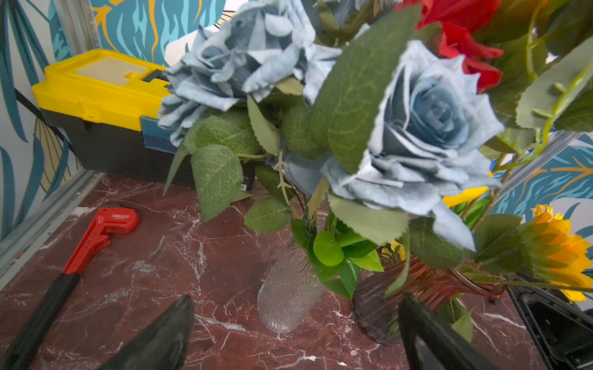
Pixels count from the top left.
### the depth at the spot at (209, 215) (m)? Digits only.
0.125

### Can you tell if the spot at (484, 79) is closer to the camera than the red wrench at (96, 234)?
Yes.

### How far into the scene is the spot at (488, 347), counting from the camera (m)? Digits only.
0.425

